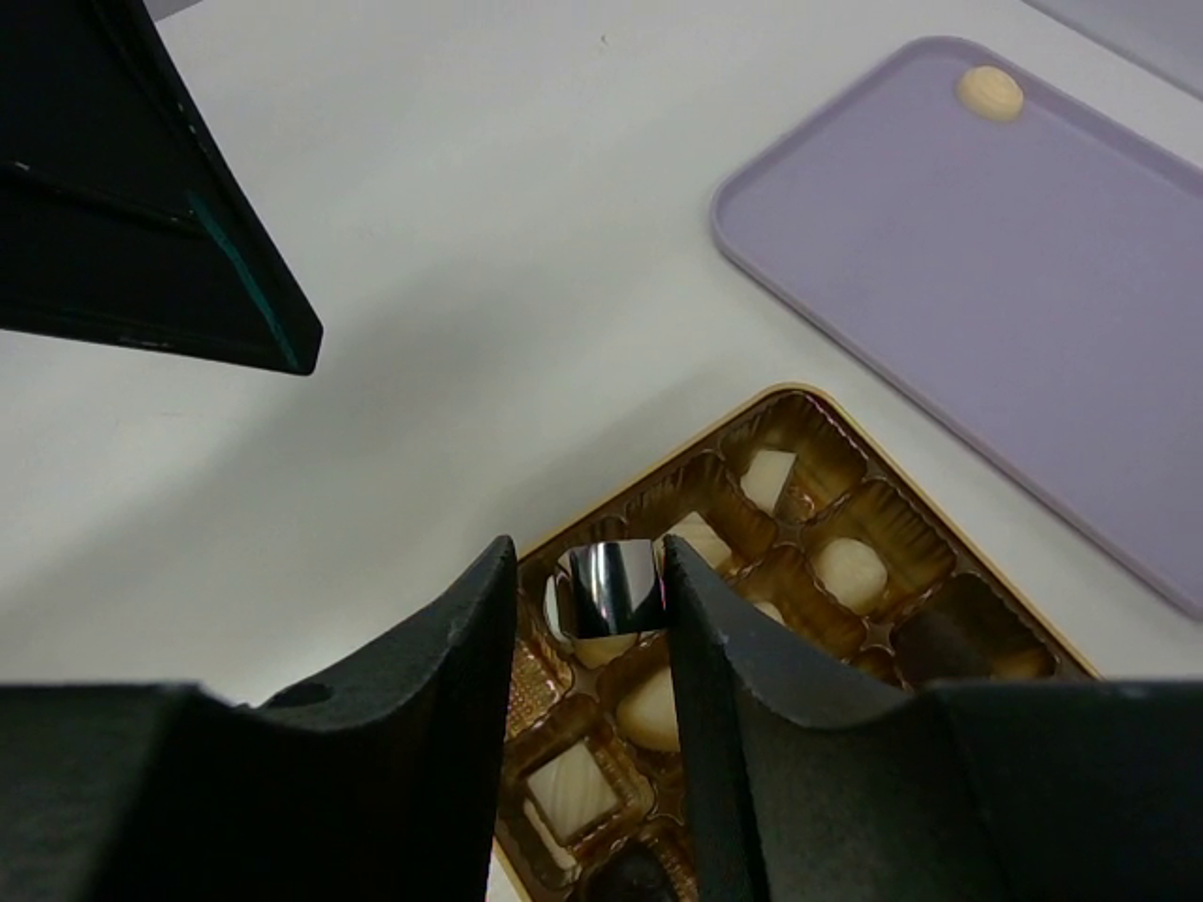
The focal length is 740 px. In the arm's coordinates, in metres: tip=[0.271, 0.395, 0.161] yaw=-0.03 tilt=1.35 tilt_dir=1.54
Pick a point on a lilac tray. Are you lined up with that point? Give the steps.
Lilac tray: pixel (1008, 267)
Going straight down, the gripper lands at: (587, 670)
Gap right in the image ≈ 0.211 m
Gap up in the image ≈ 0.200 m
Image right, in the arm's axes = (cos(yaw), sin(yaw)) = (cos(-0.03), sin(-0.03)) = (1.000, -0.030)
Image up, in the arm's axes = (-sin(yaw), cos(yaw)) = (0.030, 1.000)
Move = gap right · image right + gap up · image up = 0.211 · (1.000, -0.030) + 0.200 · (0.030, 1.000) = (0.217, 0.194) m
New position = tip + move = (0.271, 0.395) + (0.217, 0.194) = (0.488, 0.589) m
Distance to move = √(0.217² + 0.194²) = 0.291 m
Lined up (within 0.02 m)? 0.291 ≥ 0.02, so no
